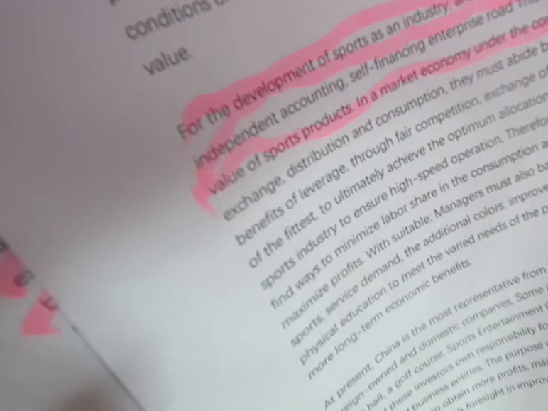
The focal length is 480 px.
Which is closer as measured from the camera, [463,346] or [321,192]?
[321,192]

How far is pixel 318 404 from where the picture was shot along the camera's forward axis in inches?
5.53

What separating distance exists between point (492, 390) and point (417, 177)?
0.305 ft

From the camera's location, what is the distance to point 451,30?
122mm

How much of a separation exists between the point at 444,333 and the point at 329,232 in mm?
61

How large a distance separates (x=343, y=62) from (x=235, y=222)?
45 millimetres

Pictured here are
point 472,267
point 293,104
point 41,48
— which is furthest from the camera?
point 472,267

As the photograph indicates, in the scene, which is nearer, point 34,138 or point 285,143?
point 34,138

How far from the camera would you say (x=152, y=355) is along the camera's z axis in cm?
11.3

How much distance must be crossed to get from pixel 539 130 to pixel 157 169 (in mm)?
104

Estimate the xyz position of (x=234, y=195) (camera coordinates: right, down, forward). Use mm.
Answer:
(-7, -2, 116)

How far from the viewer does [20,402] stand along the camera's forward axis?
0.10 m

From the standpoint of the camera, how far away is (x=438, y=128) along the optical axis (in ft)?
0.42

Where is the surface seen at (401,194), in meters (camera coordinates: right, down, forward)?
(0.037, -0.003, 0.134)

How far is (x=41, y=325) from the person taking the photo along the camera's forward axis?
0.10m

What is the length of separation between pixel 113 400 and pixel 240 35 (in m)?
0.07

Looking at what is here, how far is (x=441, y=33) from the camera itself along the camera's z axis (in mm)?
122

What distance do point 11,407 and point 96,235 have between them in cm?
3.1

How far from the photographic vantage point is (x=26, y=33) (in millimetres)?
93

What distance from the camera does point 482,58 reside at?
0.403 feet

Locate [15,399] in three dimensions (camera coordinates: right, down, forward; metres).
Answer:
(-0.043, 0.032, 0.102)

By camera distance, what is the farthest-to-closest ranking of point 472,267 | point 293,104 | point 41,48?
point 472,267
point 293,104
point 41,48

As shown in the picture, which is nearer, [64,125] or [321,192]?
[64,125]
